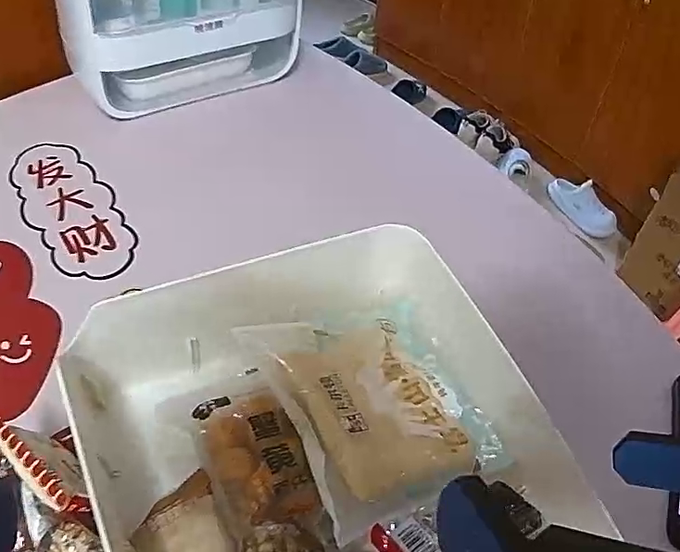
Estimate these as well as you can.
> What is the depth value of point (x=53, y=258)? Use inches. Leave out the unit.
17.2
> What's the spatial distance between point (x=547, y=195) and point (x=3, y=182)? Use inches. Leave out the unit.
67.3
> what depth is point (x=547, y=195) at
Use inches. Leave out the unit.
72.3
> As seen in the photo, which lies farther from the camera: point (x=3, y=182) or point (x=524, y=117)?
point (x=524, y=117)
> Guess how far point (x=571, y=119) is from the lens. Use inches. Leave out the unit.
70.1
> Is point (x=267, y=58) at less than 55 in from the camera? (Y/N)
Y
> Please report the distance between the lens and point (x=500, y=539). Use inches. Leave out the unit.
3.5
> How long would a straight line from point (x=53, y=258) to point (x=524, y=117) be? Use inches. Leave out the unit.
72.1
